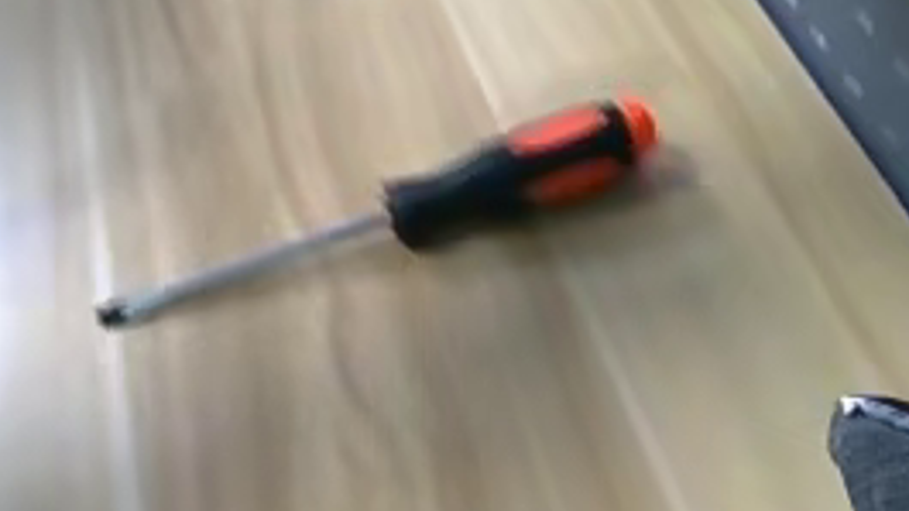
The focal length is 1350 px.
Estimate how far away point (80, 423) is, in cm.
40.5
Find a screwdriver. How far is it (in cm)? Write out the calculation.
Position in the image: (560, 159)
Edge pixels: (109, 324), (653, 126)
Apparent span = √((653 − 109)² + (324 − 126)²) = 579 px
Physical span ≈ 18.0 cm
Distance from the camera = focal length × physical span / apparent span = 1350 × 18.0 / 579 = 42.0 cm
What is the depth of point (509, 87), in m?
0.46
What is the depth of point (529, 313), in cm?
39.8
